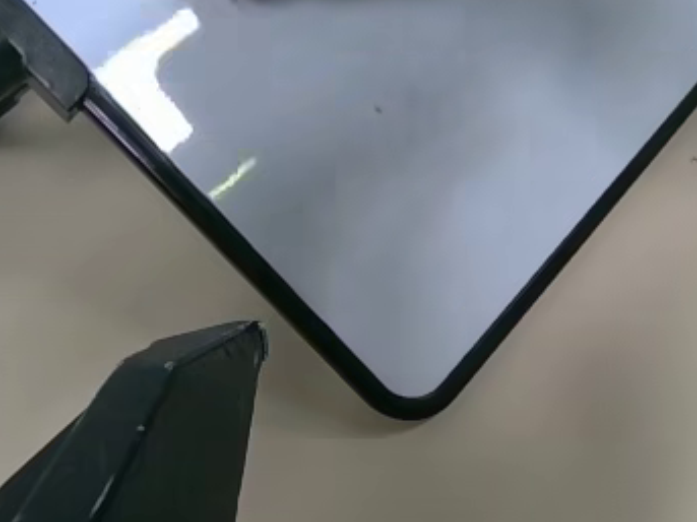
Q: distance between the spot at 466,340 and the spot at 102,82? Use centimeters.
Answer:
approx. 9.0 cm
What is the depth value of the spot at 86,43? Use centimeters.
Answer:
approx. 16.1 cm
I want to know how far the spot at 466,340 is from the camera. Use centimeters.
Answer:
approx. 17.6 cm
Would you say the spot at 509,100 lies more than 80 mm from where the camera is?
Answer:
yep
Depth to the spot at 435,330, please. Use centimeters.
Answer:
approx. 17.4 cm
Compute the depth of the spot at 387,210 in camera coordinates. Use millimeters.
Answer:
approx. 174 mm
